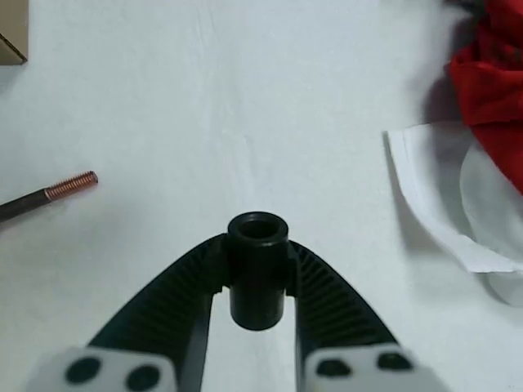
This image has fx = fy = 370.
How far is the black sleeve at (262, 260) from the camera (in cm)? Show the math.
True size ~ 4.3 cm
Endpoints: (261, 211), (264, 329)
Apparent size = sqrt((264 - 261)**2 + (329 - 211)**2) = 118 px
Distance = focal length * true size / apparent size = 370 * 4.3 / 118 = 13.5 cm
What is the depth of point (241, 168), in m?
0.25
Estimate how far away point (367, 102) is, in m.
0.26
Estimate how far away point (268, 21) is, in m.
0.26
